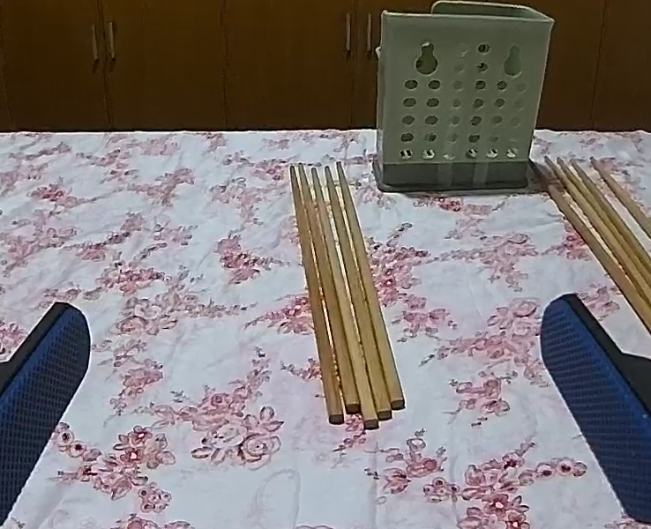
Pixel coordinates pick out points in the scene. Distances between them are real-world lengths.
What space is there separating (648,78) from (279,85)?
1.246 m

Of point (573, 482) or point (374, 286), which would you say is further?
point (374, 286)

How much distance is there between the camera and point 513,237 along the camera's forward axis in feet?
1.243

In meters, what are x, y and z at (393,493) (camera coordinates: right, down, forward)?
(0.028, 0.098, 0.216)

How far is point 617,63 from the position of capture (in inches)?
59.28

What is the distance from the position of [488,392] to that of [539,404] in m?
0.027

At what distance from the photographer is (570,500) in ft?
0.668

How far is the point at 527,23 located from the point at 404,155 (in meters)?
0.144

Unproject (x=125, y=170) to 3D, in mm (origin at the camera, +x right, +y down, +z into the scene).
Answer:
(-181, -80, 466)

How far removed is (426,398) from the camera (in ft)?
0.854

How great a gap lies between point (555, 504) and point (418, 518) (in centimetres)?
5.8

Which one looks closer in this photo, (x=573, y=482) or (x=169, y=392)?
(x=573, y=482)

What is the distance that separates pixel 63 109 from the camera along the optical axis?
5.131 ft

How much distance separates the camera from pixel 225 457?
0.229 m

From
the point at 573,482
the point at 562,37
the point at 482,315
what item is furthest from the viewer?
the point at 562,37

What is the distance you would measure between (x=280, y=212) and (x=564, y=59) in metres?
1.463

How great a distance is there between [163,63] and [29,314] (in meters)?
1.380

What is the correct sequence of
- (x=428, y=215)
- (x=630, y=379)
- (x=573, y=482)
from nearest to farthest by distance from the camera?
(x=630, y=379) < (x=573, y=482) < (x=428, y=215)

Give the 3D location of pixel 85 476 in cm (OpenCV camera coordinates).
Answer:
(-10.3, 9.9, 21.3)

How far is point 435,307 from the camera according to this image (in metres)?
0.317

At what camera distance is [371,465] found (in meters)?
0.228

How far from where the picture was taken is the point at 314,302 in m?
0.320
